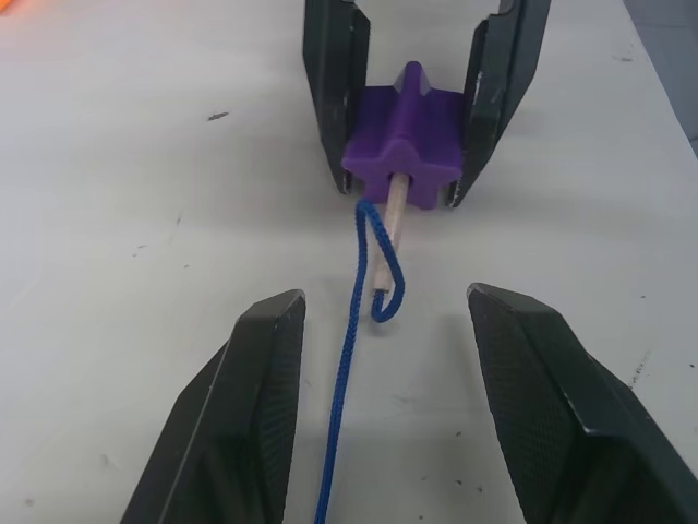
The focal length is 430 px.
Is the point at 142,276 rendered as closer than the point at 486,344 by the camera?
No

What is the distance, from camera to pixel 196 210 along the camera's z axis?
136mm

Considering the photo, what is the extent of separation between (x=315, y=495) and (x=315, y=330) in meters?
0.039

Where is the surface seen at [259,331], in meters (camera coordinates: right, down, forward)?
(-0.015, 0.012, 0.073)

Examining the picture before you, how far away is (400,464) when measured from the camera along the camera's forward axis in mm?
98

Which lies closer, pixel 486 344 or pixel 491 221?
pixel 486 344

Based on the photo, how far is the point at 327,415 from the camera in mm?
103

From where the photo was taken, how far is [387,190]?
127 millimetres

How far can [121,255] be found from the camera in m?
0.128

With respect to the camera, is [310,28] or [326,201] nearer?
[310,28]

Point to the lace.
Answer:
(347,372)

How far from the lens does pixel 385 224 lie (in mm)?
121

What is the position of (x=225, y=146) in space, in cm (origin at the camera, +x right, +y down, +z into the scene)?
(-4.3, -3.9, 14.8)

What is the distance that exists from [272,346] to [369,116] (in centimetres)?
8.0

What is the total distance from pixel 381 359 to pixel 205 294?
2.05 inches

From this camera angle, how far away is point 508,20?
0.341 ft

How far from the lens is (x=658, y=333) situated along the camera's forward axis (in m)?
0.113

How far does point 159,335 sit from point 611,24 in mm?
213
